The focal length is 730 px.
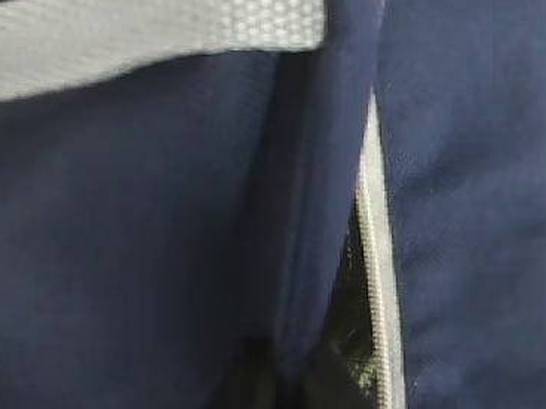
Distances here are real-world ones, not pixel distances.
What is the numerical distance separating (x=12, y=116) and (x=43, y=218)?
0.061 feet

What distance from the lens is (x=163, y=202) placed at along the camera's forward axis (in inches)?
4.62

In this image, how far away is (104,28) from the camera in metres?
0.110

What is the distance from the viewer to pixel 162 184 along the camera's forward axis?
0.117 m

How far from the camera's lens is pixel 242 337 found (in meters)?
0.117

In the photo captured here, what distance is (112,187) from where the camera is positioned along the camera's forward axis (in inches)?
4.67

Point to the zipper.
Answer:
(382, 267)

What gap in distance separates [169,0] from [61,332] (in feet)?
0.188

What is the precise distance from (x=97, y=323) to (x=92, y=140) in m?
0.030

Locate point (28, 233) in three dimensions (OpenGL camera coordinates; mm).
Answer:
(-41, -5, -122)

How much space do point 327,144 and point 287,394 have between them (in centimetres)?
3.6

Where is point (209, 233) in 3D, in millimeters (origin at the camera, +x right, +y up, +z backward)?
(-10, -5, -117)

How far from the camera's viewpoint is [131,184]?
0.387ft

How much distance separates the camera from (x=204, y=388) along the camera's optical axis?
0.123 m

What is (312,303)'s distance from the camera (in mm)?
105
